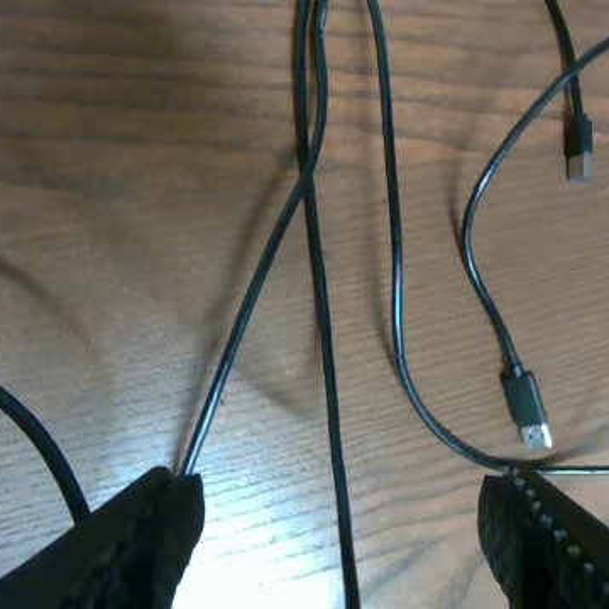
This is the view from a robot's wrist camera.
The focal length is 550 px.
Question: How much lateral travel brings the tool tip in line with the small plug at (518, 381)? A rough figure will do.
Answer: About 0.09 m to the right, I think.

Question: How far is the small plug at (518, 381) from where the picture was taken? A rough figure will do.
Answer: It's roughly 0.28 m from the lens.

